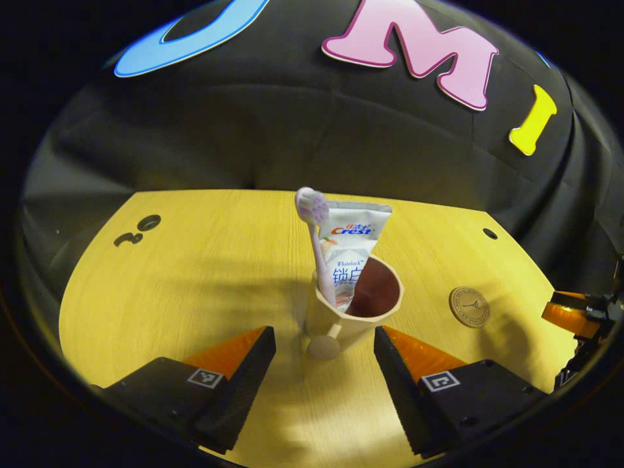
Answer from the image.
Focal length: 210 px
Does the gap between the lens and point column 392, row 332 exceed 29 cm? Return a boolean.
false

Does the gap between the lens and point column 171, row 348 exceed 40 cm? Return a boolean.
false

Does the gap between the lens and point column 234, row 193 exceed 30 cm? Return a boolean.
true

Does the gap between the lens and point column 363, row 125 exceed 70 cm? Return a boolean.
false

Does the gap between the lens and point column 285, row 261 exceed 62 cm? Return a boolean.
false

Does the gap between the lens and point column 203, row 308 exceed 37 cm? Return a boolean.
false

